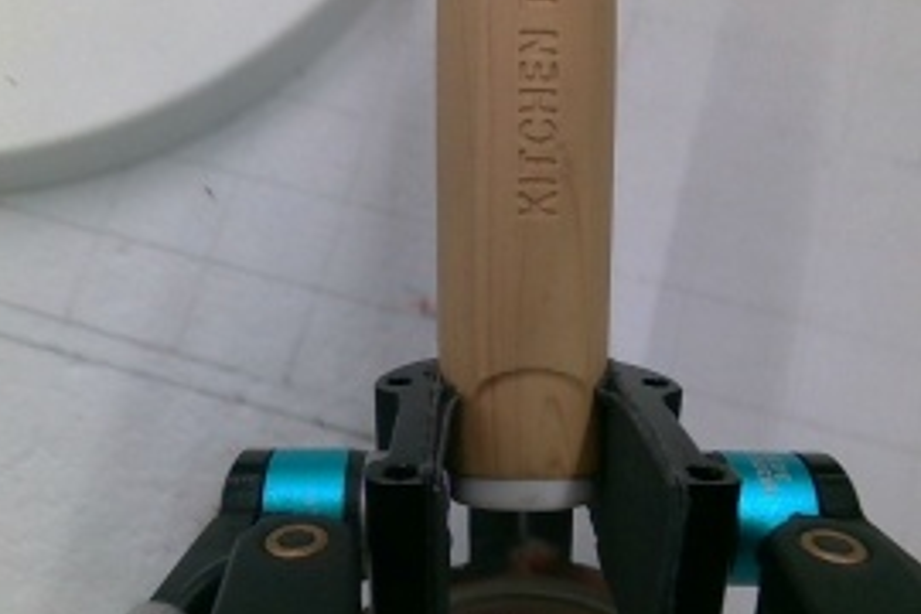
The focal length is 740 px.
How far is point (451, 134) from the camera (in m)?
0.084
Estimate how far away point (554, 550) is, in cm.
8.7
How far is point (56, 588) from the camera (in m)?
0.136
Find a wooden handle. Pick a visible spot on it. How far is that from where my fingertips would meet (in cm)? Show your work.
Where the fingertips would meet: at (518, 431), depth ≈ 11.2 cm
Wooden handle: at (527, 28), depth ≈ 8.2 cm
Forward = object depth − fingertip depth = 8.2 − 11.2 = -3.0 cm
Right of the fingertips ≈ -0.2 cm
Down from the fingertips ≈ -4.7 cm
Straight-line distance = √(forward² + right² + down²) = √((-3.0)² + (-0.2)² + (-4.7)²) = 5.6 cm
